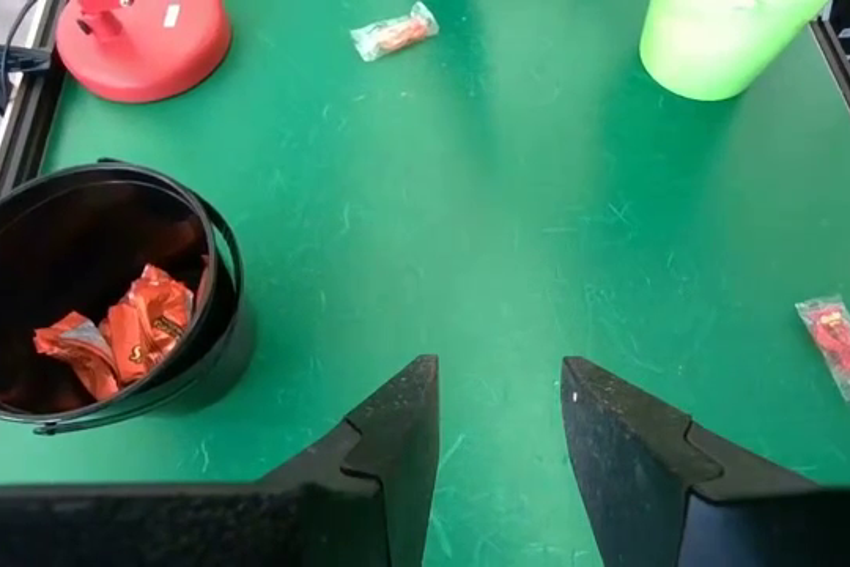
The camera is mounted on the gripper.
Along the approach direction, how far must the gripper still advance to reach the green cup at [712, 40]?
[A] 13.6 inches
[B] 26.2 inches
[A]
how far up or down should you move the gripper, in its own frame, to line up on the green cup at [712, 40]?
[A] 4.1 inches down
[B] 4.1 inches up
[B]
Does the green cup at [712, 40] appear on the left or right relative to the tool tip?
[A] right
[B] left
[A]
